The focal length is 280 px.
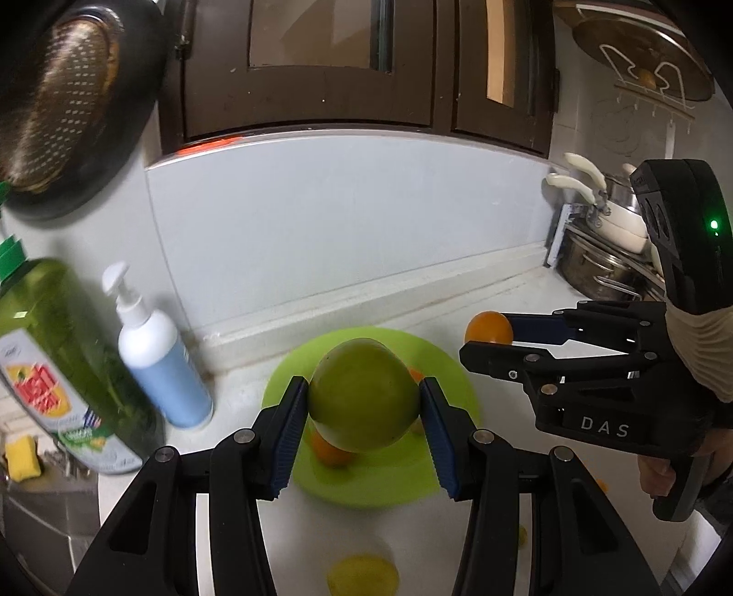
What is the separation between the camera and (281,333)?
33.1cm

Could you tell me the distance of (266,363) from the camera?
0.33 m

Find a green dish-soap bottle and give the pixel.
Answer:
[60, 367]

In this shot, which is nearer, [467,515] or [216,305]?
[467,515]

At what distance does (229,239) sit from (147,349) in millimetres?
134

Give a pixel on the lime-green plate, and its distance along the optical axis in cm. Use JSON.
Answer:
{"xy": [454, 381], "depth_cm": 29.4}

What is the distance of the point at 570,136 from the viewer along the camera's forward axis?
0.43 m

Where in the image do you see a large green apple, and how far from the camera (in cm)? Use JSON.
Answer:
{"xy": [364, 394], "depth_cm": 9.6}

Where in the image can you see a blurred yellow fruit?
(364,576)

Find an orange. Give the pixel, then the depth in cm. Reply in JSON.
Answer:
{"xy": [488, 326], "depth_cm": 15.5}

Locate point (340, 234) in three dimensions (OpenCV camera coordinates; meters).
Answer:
(-0.026, -0.088, 0.312)

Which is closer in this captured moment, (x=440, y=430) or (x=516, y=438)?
(x=440, y=430)

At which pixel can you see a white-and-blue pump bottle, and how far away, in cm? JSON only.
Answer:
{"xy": [158, 362], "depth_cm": 18.1}

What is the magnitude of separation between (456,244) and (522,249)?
217mm

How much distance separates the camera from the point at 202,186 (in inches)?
8.25

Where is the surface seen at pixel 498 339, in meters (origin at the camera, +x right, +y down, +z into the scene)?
(0.080, 0.017, 0.152)

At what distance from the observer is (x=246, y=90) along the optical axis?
0.22 meters

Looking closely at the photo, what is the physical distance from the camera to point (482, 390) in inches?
11.91

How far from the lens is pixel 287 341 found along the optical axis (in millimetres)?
340

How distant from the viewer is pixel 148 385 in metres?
0.18

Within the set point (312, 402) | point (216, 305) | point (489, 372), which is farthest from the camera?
point (216, 305)

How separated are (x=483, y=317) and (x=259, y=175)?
8.96 inches

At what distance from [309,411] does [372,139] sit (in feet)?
0.90
